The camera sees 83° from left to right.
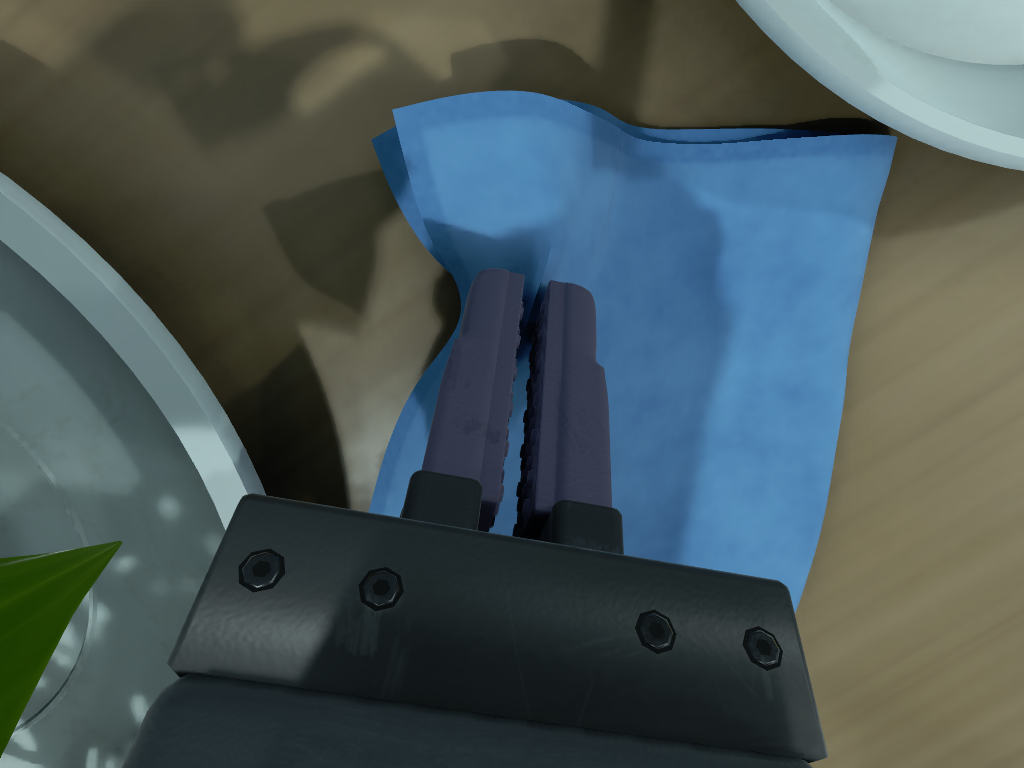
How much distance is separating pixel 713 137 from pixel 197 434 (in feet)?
0.51

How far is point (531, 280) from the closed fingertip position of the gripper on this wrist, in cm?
0.6

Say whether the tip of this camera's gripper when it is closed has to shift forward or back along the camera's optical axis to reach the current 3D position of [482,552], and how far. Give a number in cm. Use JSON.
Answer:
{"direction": "back", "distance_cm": 6.0}

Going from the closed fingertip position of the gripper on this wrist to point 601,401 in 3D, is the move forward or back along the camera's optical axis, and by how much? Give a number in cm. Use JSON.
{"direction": "back", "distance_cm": 2.7}

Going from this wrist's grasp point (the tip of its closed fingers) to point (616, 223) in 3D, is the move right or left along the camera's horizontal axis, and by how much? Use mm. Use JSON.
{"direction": "right", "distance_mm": 24}

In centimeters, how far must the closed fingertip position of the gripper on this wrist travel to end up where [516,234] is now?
1.5

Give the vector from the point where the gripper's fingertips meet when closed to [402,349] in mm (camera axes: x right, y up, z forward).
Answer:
(-37, -7, 47)

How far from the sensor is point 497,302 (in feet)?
0.37

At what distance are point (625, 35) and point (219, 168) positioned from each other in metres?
0.12

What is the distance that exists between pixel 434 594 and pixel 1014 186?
0.671 feet

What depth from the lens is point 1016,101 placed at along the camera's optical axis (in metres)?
0.14

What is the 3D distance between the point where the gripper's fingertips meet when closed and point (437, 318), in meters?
0.05

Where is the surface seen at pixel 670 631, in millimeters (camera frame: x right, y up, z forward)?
(18, -28, 67)

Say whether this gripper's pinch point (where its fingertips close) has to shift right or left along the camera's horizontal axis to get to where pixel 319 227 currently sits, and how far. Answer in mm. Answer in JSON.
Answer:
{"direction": "left", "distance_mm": 59}

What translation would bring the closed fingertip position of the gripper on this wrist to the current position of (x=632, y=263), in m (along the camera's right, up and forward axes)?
(0.029, 0.015, 0.030)

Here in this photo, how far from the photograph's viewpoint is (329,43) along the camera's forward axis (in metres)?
0.15

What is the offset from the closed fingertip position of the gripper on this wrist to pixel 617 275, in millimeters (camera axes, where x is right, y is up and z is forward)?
(25, 12, 28)

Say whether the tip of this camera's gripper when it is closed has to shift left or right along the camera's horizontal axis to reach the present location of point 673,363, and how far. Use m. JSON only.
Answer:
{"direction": "right", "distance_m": 0.042}

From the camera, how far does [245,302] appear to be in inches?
6.73

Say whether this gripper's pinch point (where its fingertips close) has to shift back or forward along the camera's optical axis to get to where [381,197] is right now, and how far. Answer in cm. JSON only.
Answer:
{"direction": "forward", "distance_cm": 3.6}
